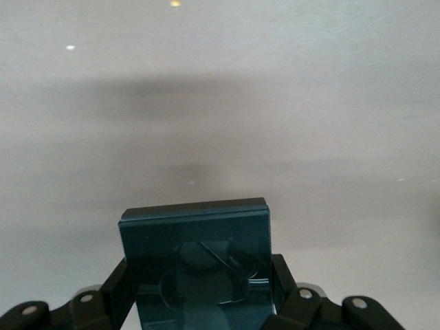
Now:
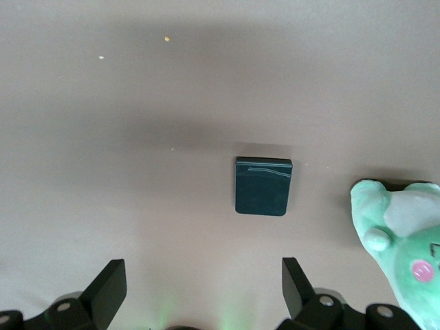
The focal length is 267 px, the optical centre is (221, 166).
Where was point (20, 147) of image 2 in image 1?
out of view
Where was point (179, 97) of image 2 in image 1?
[199, 98]
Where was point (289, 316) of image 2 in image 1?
on the gripper
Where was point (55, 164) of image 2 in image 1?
[6, 230]
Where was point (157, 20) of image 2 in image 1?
out of view
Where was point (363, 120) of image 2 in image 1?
out of view
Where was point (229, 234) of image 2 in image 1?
hidden
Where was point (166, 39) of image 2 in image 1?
[175, 5]
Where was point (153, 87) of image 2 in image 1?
[157, 87]
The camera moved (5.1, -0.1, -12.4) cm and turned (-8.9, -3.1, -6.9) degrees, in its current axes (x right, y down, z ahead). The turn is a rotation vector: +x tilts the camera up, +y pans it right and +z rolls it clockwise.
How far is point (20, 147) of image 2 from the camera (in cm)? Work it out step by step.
In image 1: out of view, so can't triangulate
Depth ~ 38.3 cm
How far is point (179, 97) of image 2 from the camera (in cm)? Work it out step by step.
In image 1: (199, 98)
Lens distortion: small
Corrected for the turn = (199, 98) rotated by (8.9, 3.1, 6.9) degrees = (224, 50)
Shift in y = 50 - 97 = -47 px
Pixels from centre = 50 - 166 = -116 px
Depth = (focal length * move down - pixels from centre * move ahead) / shift = (267 * (-0.1) - (-116) * (-12.4)) / (-47) = (-26.7 - 1438.4) / (-47) = -1465.1 / (-47) = 31.2 cm
